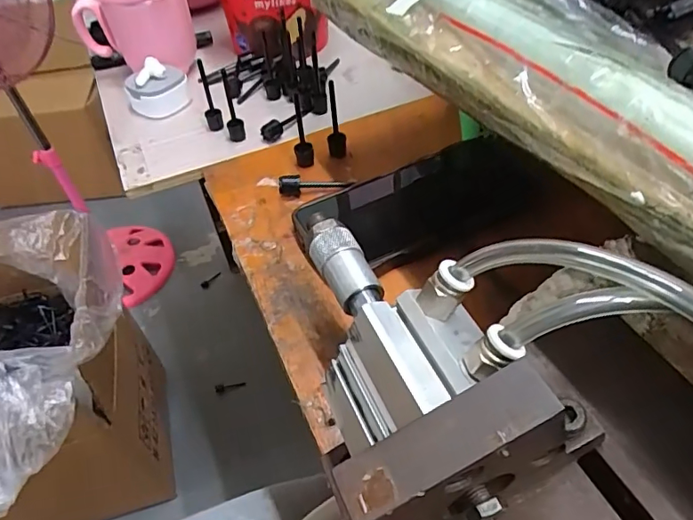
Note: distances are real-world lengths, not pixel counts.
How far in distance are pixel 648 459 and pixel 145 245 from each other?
1.312 meters

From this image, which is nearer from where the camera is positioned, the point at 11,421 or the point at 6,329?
the point at 11,421

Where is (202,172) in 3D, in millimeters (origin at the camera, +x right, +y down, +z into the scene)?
(-121, -73, 424)

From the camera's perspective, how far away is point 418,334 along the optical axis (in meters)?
0.190

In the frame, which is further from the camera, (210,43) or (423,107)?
(210,43)

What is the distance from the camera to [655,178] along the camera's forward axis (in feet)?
0.549

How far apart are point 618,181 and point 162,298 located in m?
1.233

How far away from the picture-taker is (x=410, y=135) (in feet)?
1.418

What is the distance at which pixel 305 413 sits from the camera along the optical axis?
0.269 meters

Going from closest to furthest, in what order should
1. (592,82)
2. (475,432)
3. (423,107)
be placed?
(475,432)
(592,82)
(423,107)

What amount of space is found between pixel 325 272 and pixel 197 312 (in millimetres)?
1034

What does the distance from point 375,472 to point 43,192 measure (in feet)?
5.189

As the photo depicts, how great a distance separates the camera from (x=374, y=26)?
0.929ft

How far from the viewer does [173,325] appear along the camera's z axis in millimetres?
1201

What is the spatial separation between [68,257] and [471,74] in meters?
0.745

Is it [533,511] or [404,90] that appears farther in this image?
[404,90]

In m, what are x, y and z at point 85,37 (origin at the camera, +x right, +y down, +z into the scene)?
(-0.268, -0.228, 0.519)

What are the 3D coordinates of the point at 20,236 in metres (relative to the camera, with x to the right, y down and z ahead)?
(-0.508, -0.037, 0.776)

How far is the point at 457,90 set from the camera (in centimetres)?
23.6

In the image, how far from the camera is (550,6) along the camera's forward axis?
0.247m

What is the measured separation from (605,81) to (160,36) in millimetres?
459

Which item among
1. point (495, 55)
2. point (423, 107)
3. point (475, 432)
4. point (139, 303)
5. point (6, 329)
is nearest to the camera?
point (475, 432)

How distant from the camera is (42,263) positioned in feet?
2.566
